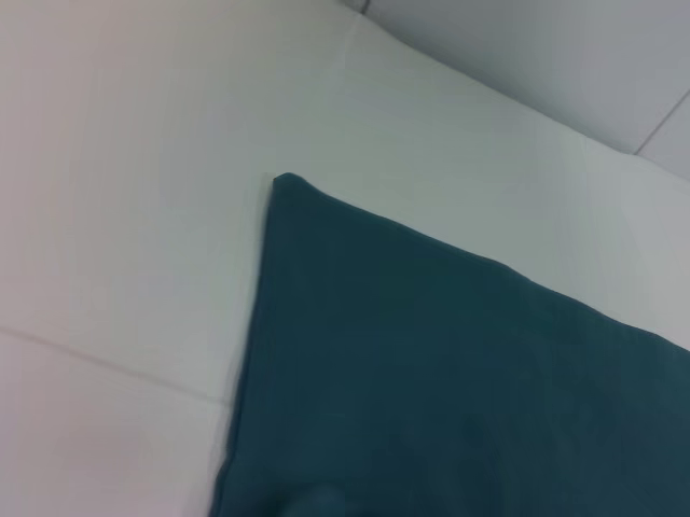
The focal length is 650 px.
[request] Please determine how far apart point <297, 149> and the shirt @ <453, 377> are. Report lengths in cm. Round it. Say it as you would aloud.
[reply] Twenty-one centimetres
[request] Which object lies further away from the lens, point <439, 167> or the shirt @ <453, 377>?
[reply] Point <439, 167>
[request] How far off is point <297, 149> from whoever took this picture? Report lengths in cm. Round it. Say it as you would aloud.
[reply] Forty-nine centimetres
[request] How far back from the lens is point <253, 353>? Report lengths in cm. Round it. Say it as you would aloud.
[reply] Thirty-three centimetres
[request] how much further back is point <80, 183> compared to point <17, 352>
Report lengths in cm. Round it. Say it as you would aloud.
[reply] Nine centimetres
[request] Which object has the greater depth, point <261, 65> or point <555, 457>?
[reply] Point <261, 65>
[request] I need the actual distance from point <261, 65> to point <555, 457>, not the on-screen one. Report lengths in cm. Round it. Say it as you would aloud.
[reply] Thirty-eight centimetres
